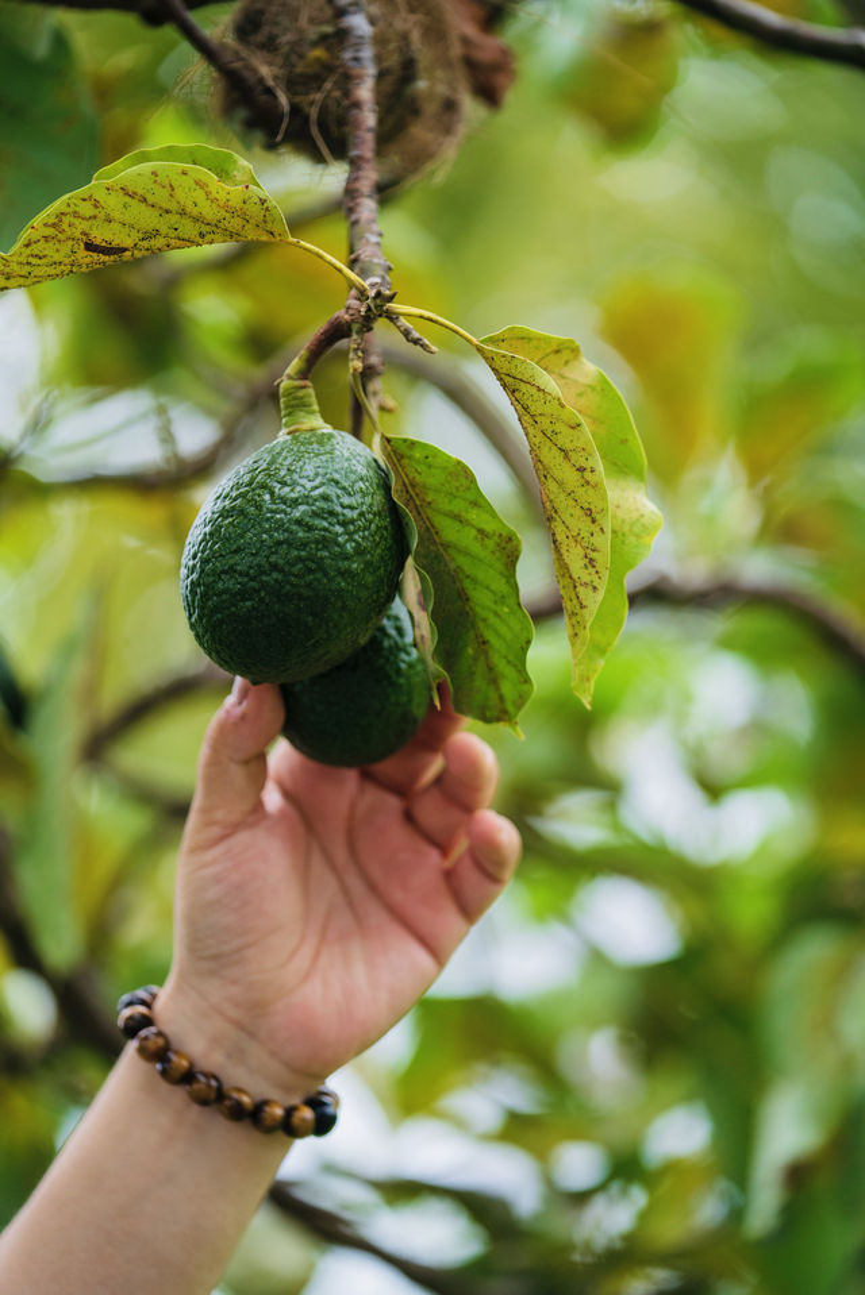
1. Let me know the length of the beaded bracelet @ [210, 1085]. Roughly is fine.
Maybe 3 in.
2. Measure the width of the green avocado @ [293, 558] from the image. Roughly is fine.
About 3 in, judging by the image.
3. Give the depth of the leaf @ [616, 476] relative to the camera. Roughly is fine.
I'd say 21 in.
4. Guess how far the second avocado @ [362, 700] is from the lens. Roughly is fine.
The second avocado @ [362, 700] sits about 22 in away.
